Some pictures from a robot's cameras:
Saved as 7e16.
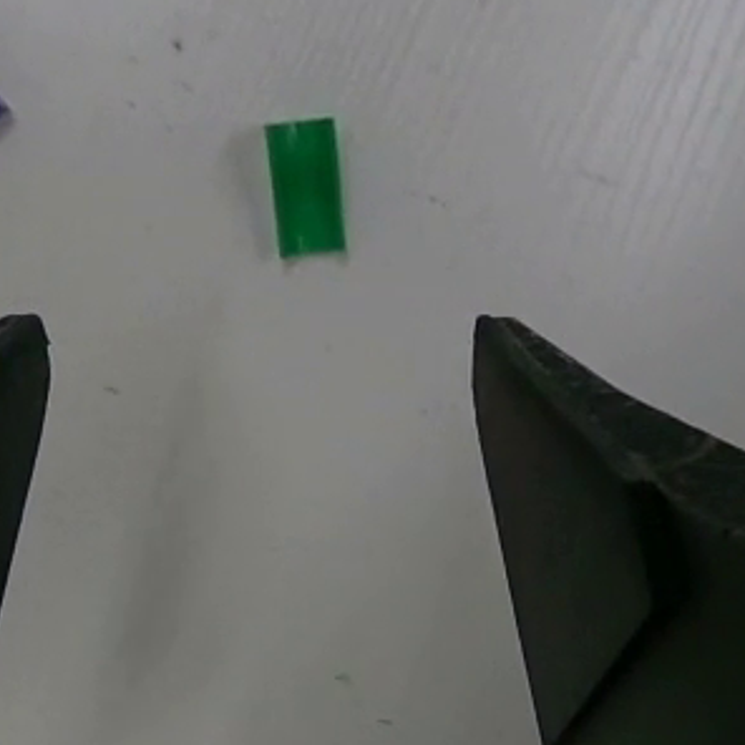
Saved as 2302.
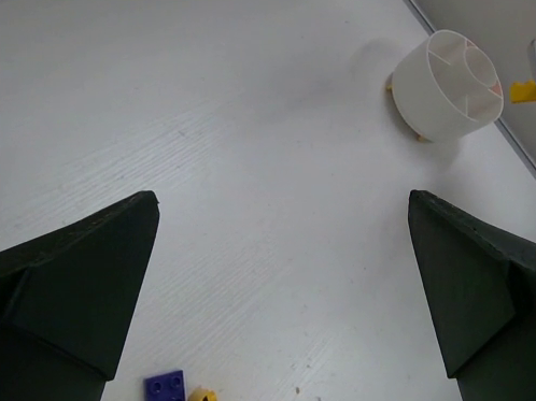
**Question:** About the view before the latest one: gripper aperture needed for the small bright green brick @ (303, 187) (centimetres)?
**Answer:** around 1.6 centimetres

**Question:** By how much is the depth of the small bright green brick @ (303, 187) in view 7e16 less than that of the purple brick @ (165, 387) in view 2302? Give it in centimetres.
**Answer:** 12.1 centimetres

